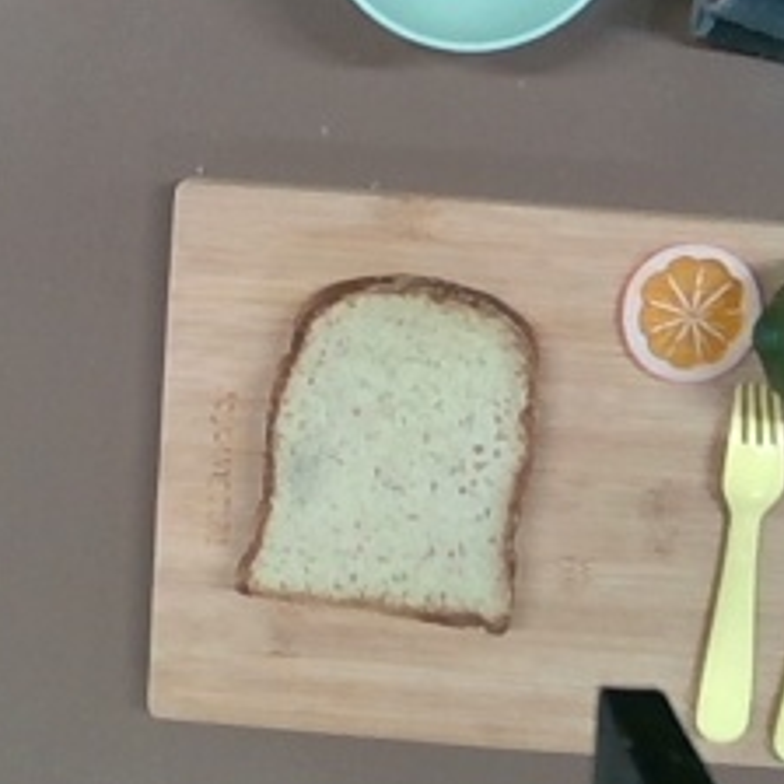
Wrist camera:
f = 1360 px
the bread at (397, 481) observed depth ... 570 millimetres.
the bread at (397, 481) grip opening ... 110 millimetres.
